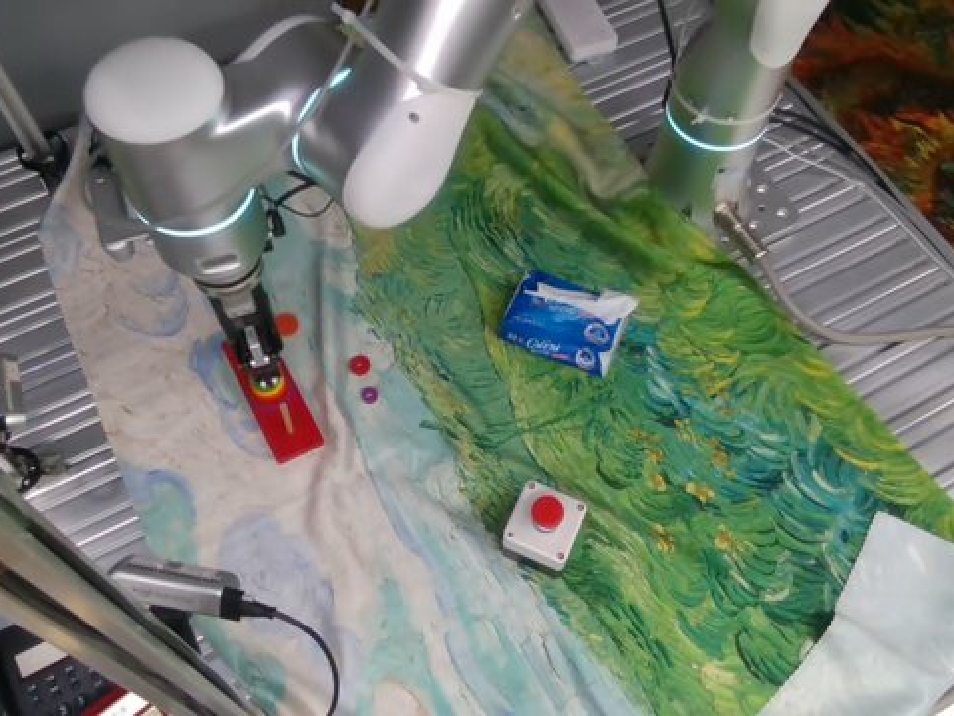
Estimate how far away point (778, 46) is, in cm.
94.3
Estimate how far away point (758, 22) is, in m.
0.910
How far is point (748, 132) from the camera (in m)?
1.065
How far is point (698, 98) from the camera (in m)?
1.036
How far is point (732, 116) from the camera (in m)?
1.036
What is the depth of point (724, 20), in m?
0.947
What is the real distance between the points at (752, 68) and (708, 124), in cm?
9.4
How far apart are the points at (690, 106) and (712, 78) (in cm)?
5.4
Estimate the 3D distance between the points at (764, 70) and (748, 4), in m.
0.094
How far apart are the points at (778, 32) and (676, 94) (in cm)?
16.9
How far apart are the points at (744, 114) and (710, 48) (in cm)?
9.1
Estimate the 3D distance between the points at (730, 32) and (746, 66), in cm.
4.2
